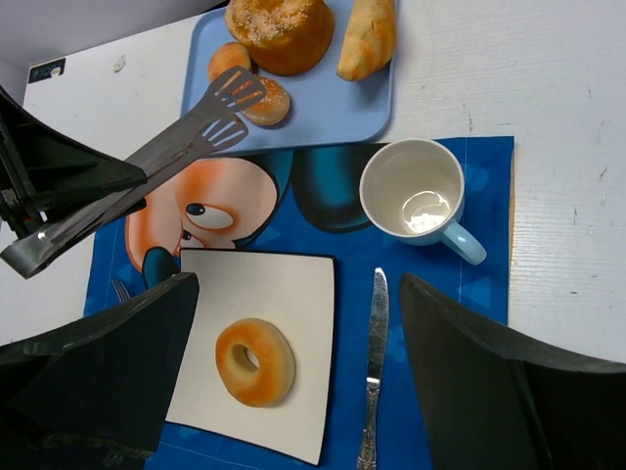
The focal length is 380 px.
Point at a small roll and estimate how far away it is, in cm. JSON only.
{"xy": [270, 110], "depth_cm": 45.8}
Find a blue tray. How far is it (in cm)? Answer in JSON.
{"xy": [334, 110], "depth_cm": 45.9}
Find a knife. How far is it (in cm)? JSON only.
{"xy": [379, 317], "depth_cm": 39.6}
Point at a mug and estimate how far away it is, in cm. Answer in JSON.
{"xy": [412, 188], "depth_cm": 37.8}
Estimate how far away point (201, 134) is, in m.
0.351
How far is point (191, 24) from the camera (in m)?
0.589
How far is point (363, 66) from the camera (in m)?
0.383
